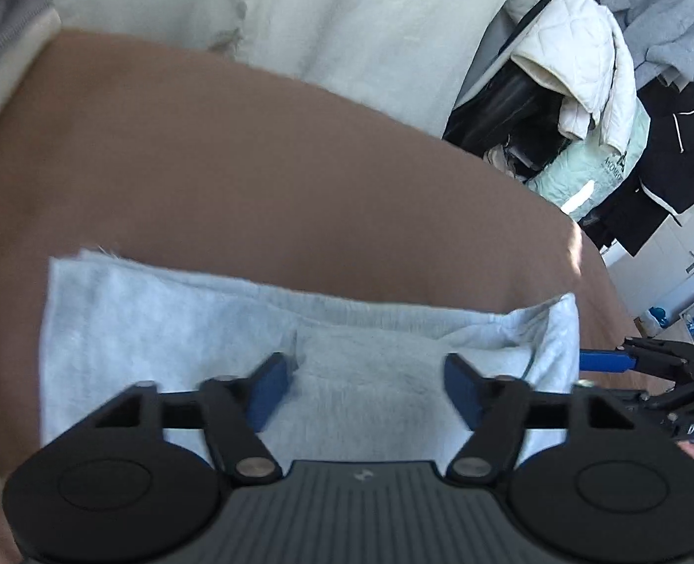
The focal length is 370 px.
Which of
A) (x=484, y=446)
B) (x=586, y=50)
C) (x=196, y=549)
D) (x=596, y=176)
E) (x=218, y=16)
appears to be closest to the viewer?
(x=196, y=549)

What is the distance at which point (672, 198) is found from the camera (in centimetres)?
100.4

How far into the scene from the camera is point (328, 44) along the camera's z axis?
48.8cm

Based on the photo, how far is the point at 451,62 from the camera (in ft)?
1.937

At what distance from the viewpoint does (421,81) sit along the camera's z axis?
603 millimetres

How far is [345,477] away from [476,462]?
26 mm

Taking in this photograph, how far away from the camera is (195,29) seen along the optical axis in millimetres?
394

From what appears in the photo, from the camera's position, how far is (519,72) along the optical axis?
743 mm

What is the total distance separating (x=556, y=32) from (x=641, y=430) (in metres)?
0.914

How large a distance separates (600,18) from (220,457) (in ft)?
3.518

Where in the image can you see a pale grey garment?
(168, 315)

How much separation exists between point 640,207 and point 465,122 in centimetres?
96.4

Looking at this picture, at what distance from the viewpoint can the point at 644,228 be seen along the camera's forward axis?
3.905ft

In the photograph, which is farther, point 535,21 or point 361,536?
point 535,21

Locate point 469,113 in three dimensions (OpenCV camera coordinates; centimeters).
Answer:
(31.5, -44.2, 85.4)

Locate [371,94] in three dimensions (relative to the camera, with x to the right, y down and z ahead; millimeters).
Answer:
(40, -331, 588)

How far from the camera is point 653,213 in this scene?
1.124m

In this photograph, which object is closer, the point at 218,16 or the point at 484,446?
the point at 484,446
